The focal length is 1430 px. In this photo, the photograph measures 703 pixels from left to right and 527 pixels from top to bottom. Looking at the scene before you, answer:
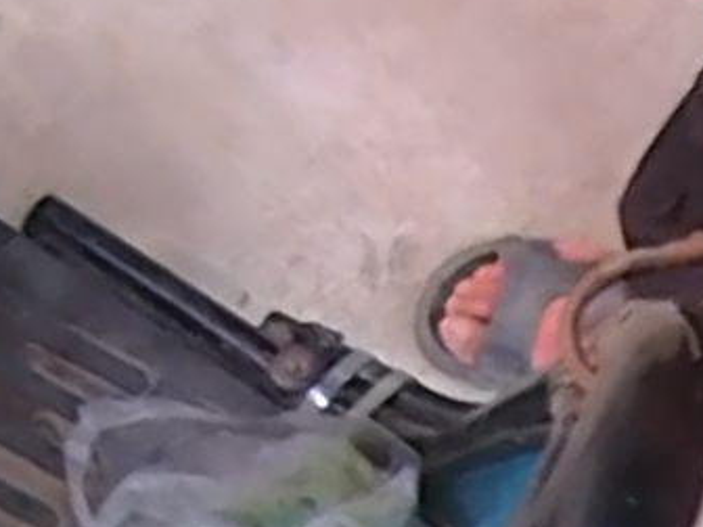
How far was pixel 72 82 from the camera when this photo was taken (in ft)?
3.936

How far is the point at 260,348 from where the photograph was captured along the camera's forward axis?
2.972 ft

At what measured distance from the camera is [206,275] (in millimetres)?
1154

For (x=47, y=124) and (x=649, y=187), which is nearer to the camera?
(x=649, y=187)

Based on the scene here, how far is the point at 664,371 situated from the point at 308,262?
2.608 ft

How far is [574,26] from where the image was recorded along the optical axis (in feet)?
3.734

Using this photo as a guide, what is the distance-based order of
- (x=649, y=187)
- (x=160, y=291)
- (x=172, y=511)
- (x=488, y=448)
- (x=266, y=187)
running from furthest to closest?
(x=266, y=187) > (x=649, y=187) > (x=160, y=291) > (x=172, y=511) > (x=488, y=448)

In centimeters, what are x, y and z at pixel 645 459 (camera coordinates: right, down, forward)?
(7.2, 4.8, 34.8)

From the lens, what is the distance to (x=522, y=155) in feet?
3.765

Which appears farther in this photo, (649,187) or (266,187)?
(266,187)

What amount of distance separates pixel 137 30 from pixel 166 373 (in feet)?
1.419

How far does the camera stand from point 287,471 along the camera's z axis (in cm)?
83.5

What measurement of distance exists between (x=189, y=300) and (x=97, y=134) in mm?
315

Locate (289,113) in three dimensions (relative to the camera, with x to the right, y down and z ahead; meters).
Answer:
(-0.051, -0.123, 1.182)

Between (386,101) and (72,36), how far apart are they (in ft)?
0.892

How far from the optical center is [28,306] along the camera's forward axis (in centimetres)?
91.4

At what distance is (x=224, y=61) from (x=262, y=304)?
0.206m

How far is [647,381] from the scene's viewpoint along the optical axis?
0.374m

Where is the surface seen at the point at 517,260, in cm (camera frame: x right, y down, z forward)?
(12.8, -0.2, 109.9)

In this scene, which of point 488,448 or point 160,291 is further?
point 160,291

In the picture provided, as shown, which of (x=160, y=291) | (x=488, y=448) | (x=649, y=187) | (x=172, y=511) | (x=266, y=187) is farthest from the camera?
(x=266, y=187)

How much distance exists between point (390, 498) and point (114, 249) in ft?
0.928

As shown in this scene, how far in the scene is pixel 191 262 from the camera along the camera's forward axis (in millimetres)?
1154
